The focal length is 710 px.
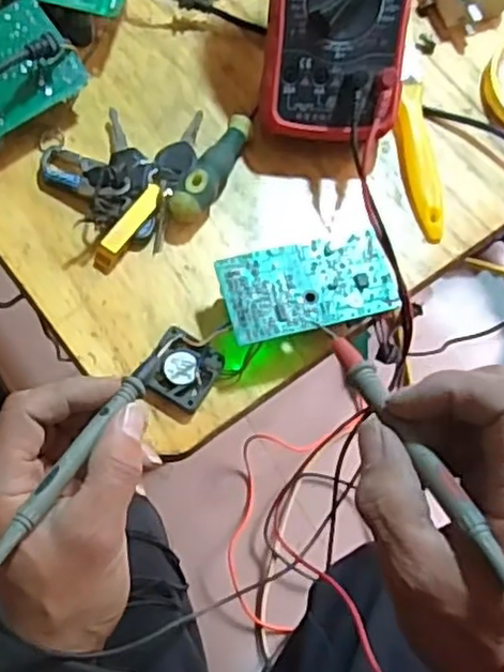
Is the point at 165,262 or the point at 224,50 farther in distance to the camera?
the point at 224,50

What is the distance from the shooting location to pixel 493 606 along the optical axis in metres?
0.257

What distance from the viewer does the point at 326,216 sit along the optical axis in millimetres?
481

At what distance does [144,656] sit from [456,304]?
82.0 centimetres

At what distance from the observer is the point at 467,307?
108.1 cm

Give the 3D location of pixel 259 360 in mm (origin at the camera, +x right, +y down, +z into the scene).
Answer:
(4, 16, 436)

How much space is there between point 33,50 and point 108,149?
0.072 meters

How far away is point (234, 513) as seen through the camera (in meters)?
0.923

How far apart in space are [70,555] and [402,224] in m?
0.312

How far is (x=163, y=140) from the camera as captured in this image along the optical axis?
19.23 inches

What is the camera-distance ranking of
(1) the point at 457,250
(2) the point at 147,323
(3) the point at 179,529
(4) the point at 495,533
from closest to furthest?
(4) the point at 495,533, (2) the point at 147,323, (1) the point at 457,250, (3) the point at 179,529

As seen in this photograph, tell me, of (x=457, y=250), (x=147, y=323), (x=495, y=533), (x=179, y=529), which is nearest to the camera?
(x=495, y=533)

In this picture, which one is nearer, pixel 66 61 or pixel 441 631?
pixel 441 631

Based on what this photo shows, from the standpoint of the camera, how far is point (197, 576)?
910mm

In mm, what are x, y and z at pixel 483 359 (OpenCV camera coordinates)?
(329, 38, 1054)

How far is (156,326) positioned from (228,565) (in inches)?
20.91

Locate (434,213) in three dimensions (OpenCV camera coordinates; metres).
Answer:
(0.117, -0.077, 0.483)

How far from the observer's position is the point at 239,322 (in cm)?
41.0

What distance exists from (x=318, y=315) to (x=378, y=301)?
0.120ft

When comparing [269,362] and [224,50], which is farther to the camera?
[224,50]

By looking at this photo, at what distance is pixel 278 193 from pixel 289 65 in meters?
0.076

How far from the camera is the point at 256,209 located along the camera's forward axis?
18.82 inches

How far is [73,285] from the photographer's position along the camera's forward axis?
1.439 feet
